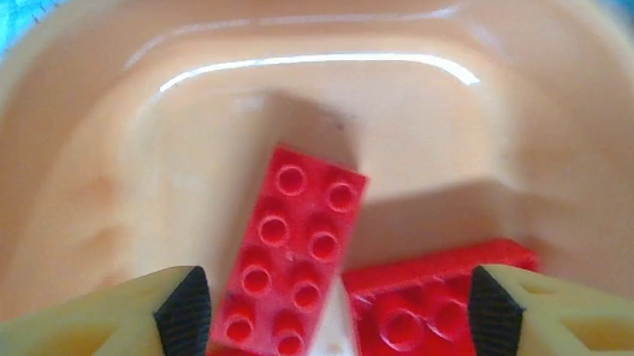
How far to go forward till I'm level with the red lego at <306, 212>?
4.9 centimeters
How far should you strafe to line up with the red lego at <306, 212>?
left by 0.9 centimeters
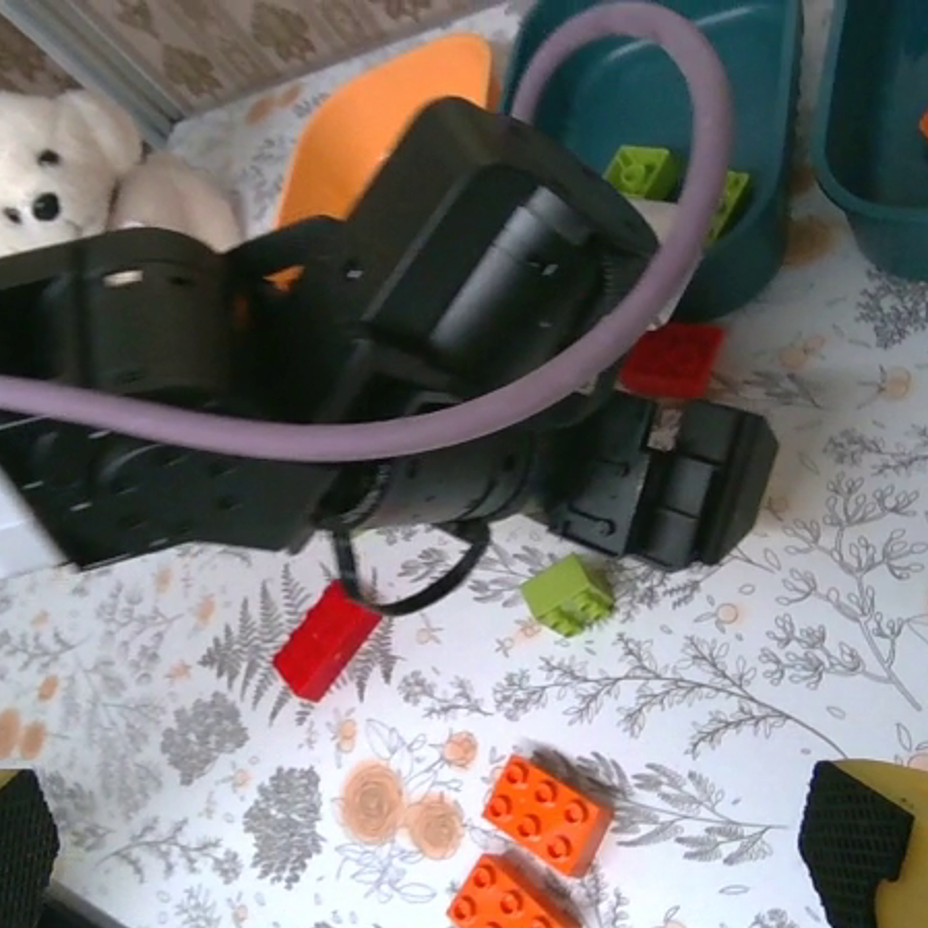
How far to go forward till I'm level with the long lime green brick at <567, 598>?
24.3 centimeters
How far should you strafe to line up with the small lime green brick at <645, 174>?
right by 12.8 centimeters
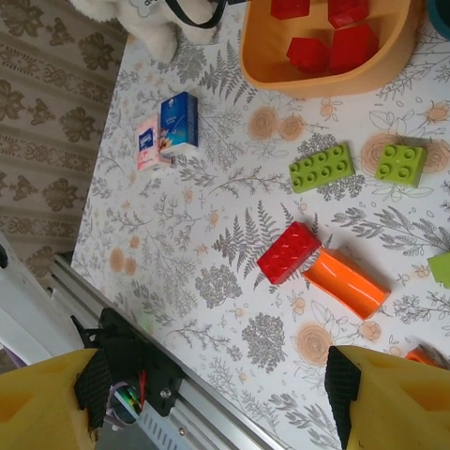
How far to go forward till I'm level with the orange lego at <335, 274>?
21.0 centimeters
How far should you strafe to line up with the red two-by-four plastic brick at <297, 243>?
right by 8.4 centimeters
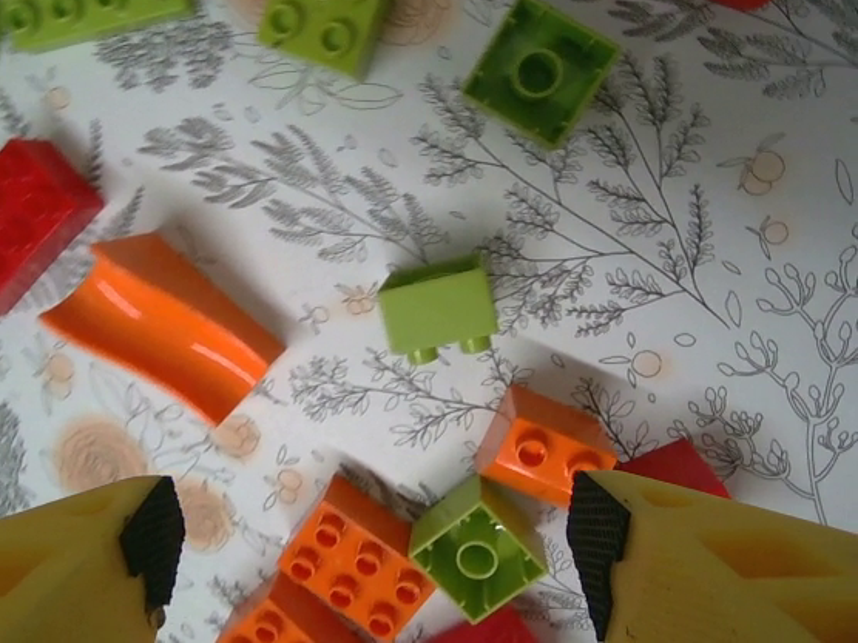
How far to go forward till I'm level with the green lego at <540, 71>?
10.5 centimeters
How far should you strafe to line up with the long orange plastic brick at <540, 441>?
right by 4.8 centimeters
